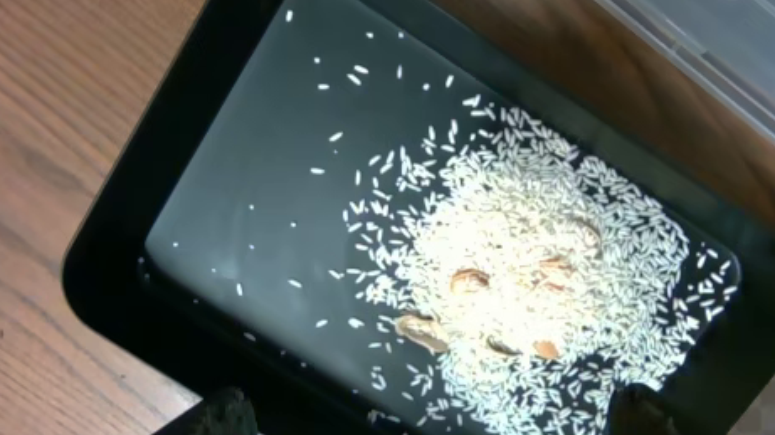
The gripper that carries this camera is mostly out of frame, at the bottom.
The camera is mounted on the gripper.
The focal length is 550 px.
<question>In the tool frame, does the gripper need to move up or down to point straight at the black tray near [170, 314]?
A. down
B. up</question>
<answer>A</answer>
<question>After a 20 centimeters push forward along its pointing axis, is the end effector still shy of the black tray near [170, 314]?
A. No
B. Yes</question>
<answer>A</answer>
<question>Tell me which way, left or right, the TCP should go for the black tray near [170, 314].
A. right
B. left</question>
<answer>B</answer>
